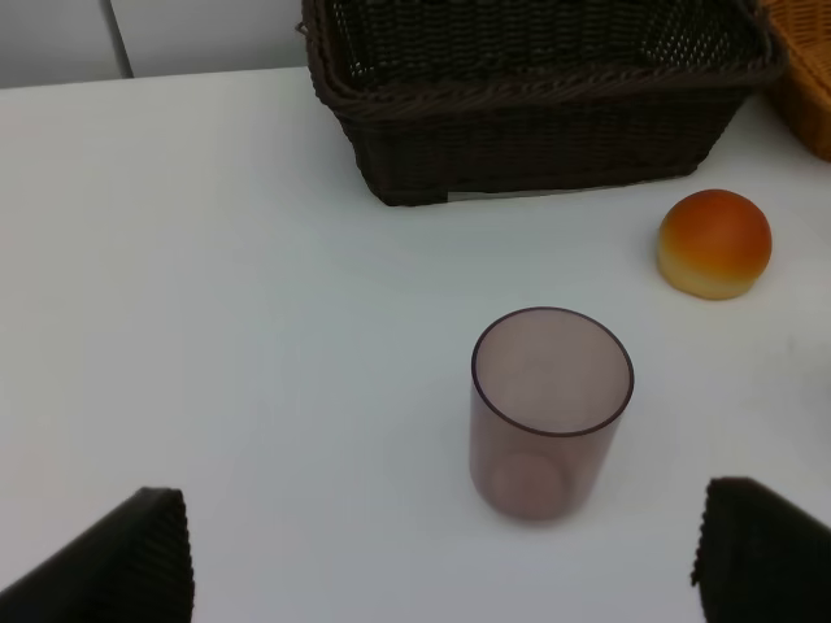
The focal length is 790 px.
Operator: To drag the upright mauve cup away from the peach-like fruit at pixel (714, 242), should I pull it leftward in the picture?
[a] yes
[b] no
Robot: a
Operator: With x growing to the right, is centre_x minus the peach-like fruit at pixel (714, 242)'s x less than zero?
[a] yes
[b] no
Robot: a
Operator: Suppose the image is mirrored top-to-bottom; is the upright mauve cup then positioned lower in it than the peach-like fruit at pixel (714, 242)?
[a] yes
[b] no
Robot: b
